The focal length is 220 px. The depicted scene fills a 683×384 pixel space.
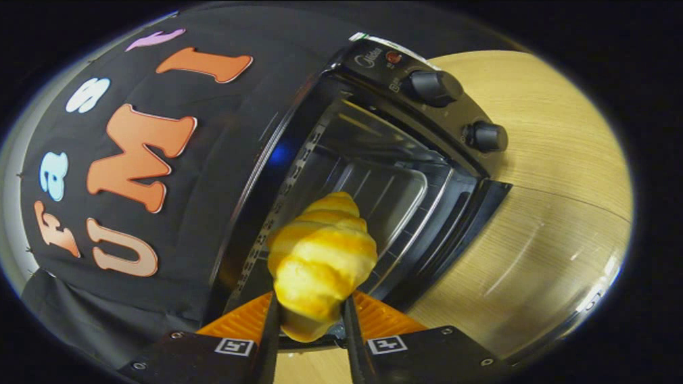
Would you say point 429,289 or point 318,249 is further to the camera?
point 429,289

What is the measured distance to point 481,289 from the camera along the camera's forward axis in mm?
145

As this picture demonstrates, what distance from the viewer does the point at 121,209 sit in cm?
43.3

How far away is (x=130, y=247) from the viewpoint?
1.549 ft

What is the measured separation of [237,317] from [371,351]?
0.070 metres

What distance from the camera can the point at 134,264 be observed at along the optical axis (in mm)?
487

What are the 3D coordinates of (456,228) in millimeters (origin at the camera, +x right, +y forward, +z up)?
(97, 167, -32)

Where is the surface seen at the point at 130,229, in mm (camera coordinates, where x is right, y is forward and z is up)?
(-678, 462, -114)

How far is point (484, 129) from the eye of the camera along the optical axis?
0.124m

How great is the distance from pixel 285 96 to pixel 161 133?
0.390m

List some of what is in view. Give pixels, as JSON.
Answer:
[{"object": "black metal toaster oven", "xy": [386, 168]}, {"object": "pale wood-grain worktop", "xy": [548, 168]}, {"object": "silvery wire rack", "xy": [407, 235]}]

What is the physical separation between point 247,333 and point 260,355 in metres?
0.017

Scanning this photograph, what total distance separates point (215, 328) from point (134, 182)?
66.9 centimetres

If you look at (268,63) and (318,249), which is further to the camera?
(268,63)

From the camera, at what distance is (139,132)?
41.5cm

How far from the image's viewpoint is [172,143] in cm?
47.8

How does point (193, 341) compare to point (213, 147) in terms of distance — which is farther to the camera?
point (213, 147)

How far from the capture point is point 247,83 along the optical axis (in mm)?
542
